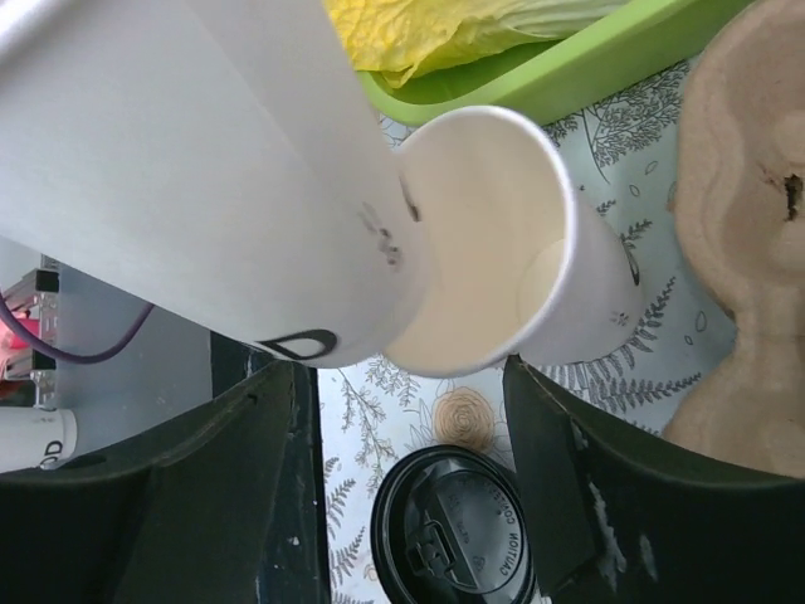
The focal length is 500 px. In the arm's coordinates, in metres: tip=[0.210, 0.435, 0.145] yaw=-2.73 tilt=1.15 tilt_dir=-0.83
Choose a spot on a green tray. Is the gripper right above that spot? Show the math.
Green tray: pixel (546, 81)
Going straight down, the gripper lands at: (548, 379)
Gap right in the picture ~ 0.035 m
Gap up in the picture ~ 0.108 m
Picture right, in the arm's axes = (cos(yaw), sin(yaw)) = (cos(-2.73), sin(-2.73)) = (-0.916, -0.400)
Picture up, in the arm's axes = (-sin(yaw), cos(yaw)) = (0.400, -0.916)
Move = gap right * picture right + gap up * picture up = 0.035 * (-0.916, -0.400) + 0.108 * (0.400, -0.916) = (0.011, -0.113) m
Goal = tip + move = (0.210, 0.435) + (0.011, -0.113) = (0.221, 0.322) m
Length of the move = sqrt(0.011**2 + (-0.113)**2) = 0.114 m
Lined up (within 0.02 m)? 0.114 >= 0.02, so no
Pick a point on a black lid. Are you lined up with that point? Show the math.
Black lid: pixel (448, 529)
Going straight down, the gripper lands at: (548, 379)
Gap right in the picture ~ -0.052 m
Gap up in the picture ~ -0.077 m
Picture right, in the arm's axes = (cos(yaw), sin(yaw)) = (cos(-2.73), sin(-2.73)) = (-0.916, -0.400)
Picture up, in the arm's axes = (-sin(yaw), cos(yaw)) = (0.400, -0.916)
Move = gap right * picture right + gap up * picture up = -0.052 * (-0.916, -0.400) + (-0.077) * (0.400, -0.916) = (0.017, 0.091) m
Goal = tip + move = (0.210, 0.435) + (0.017, 0.091) = (0.227, 0.526) m
Length of the move = sqrt(0.017**2 + 0.091**2) = 0.093 m
Lined up (within 0.02 m)? 0.093 >= 0.02, so no
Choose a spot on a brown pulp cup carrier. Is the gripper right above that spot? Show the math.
Brown pulp cup carrier: pixel (738, 208)
Going straight down, the gripper lands at: (548, 379)
Gap right in the picture ~ 0.088 m
Gap up in the picture ~ 0.050 m
Picture right, in the arm's axes = (cos(yaw), sin(yaw)) = (cos(-2.73), sin(-2.73)) = (-0.916, -0.400)
Picture up, in the arm's axes = (-sin(yaw), cos(yaw)) = (0.400, -0.916)
Move = gap right * picture right + gap up * picture up = 0.088 * (-0.916, -0.400) + 0.050 * (0.400, -0.916) = (-0.061, -0.081) m
Goal = tip + move = (0.210, 0.435) + (-0.061, -0.081) = (0.149, 0.354) m
Length of the move = sqrt((-0.061)**2 + (-0.081)**2) = 0.101 m
Lined up (within 0.02 m)? 0.101 >= 0.02, so no
